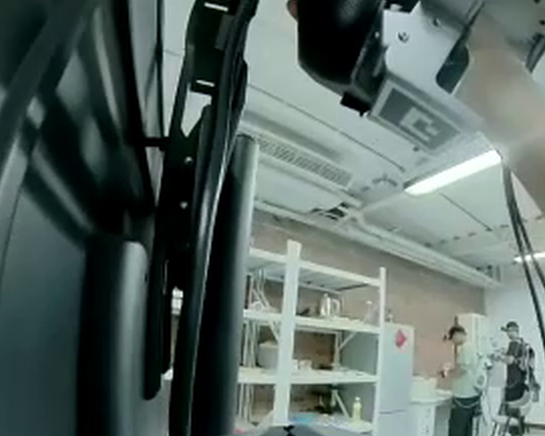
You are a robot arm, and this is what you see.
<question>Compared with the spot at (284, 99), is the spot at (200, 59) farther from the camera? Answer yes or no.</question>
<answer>No</answer>
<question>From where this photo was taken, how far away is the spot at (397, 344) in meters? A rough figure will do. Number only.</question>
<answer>2.6</answer>
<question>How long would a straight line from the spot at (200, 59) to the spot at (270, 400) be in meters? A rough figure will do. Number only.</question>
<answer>2.6</answer>
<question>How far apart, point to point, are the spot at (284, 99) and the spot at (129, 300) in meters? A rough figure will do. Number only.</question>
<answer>2.2</answer>
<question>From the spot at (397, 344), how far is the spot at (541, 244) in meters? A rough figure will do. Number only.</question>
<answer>3.1</answer>
